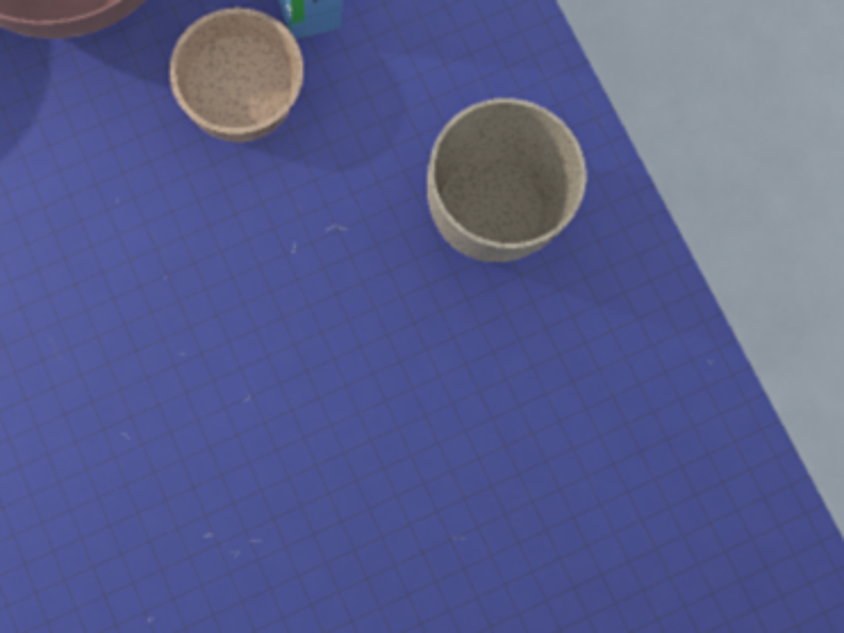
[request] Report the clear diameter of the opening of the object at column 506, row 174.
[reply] 0.073 m
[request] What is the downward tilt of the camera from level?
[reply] 78 degrees
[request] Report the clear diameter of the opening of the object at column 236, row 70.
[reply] 0.066 m
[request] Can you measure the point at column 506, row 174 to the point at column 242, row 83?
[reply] 0.154 m
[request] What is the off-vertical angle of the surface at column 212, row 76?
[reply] 90 degrees
